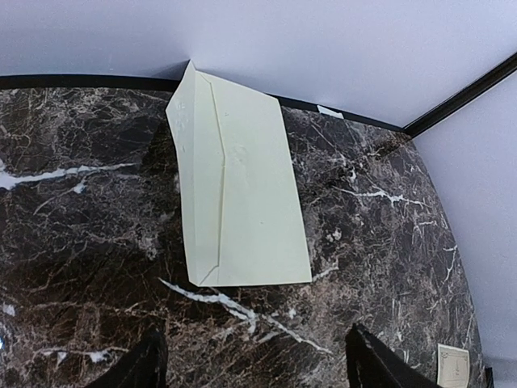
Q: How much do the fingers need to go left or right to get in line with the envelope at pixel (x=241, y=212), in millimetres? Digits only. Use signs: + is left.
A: 12
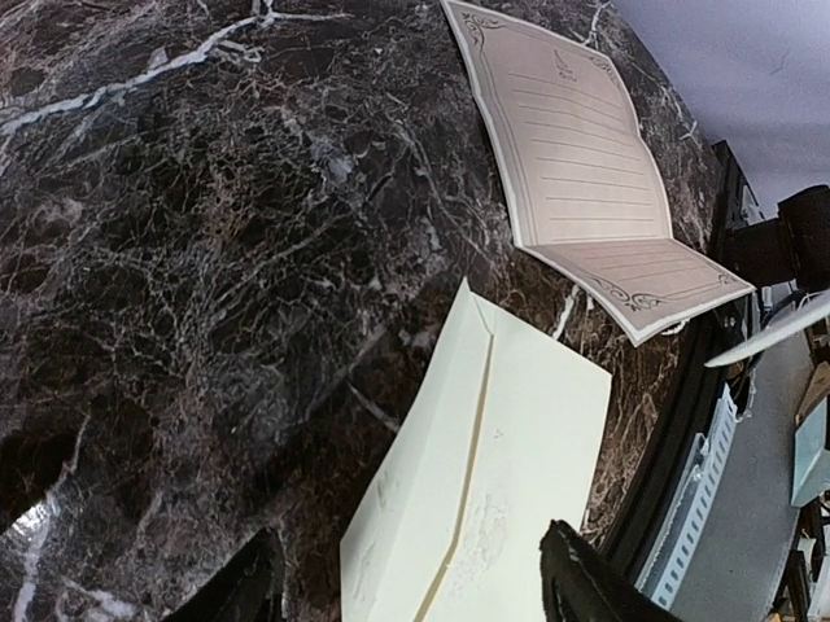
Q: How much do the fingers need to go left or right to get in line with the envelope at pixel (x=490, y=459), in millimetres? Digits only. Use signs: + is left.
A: -36
